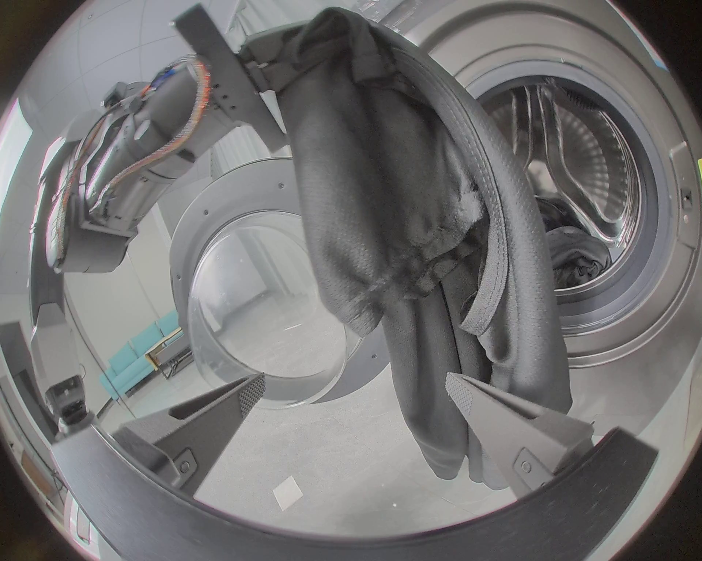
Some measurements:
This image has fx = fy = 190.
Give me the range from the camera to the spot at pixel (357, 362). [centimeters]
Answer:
31.5
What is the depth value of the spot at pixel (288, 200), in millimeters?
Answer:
246
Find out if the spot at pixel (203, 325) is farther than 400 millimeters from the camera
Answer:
no
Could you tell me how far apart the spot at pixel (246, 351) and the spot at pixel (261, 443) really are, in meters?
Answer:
0.543
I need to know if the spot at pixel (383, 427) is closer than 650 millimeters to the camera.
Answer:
yes
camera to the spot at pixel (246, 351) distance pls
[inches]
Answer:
12.2
